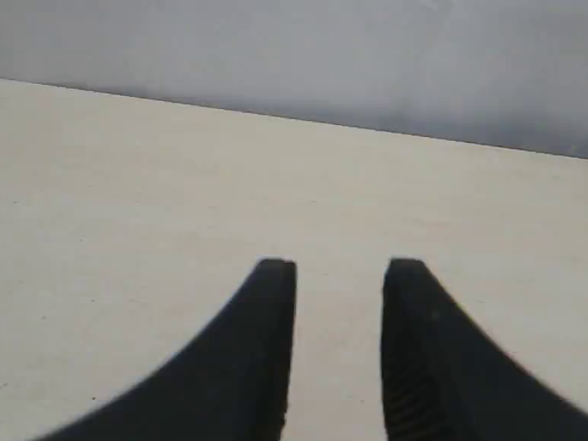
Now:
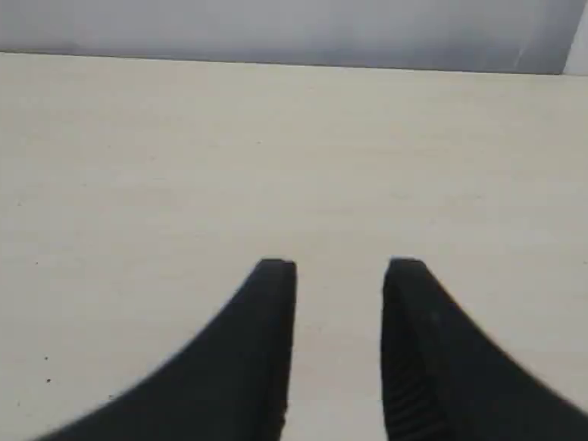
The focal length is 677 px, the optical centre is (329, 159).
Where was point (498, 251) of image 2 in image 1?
[549, 340]
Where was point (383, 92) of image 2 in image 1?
[439, 162]
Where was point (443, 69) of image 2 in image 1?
[501, 145]
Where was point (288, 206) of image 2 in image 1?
[339, 269]
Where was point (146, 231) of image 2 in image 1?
[199, 279]
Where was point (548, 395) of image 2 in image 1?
on the gripper
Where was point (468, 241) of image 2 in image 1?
[519, 326]
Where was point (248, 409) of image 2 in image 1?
on the gripper
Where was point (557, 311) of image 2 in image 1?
out of view
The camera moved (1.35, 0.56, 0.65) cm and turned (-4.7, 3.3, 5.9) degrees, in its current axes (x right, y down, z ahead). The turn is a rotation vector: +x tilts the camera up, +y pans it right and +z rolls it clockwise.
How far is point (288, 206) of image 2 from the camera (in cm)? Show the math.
Match in image 1: (339, 269)
Lens distortion: small
With the camera's turn undone = (339, 269) rotated by (4.7, -3.3, -5.9) degrees = (308, 213)
Parallax in x = 308 − 288 = 20 px
Pixels from centre = 308 − 329 = -21 px
Depth = (focal length × move right − pixels from centre × move ahead) / parallax = (677 × 1.35 − (-21) × 0.65) / 20 = (913.95 − (-13.65)) / 20 = 927.6 / 20 = 46.4 cm
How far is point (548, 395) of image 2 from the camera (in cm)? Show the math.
Match in image 1: it moves with the camera, so can't triangulate
Depth ≈ 7.5 cm
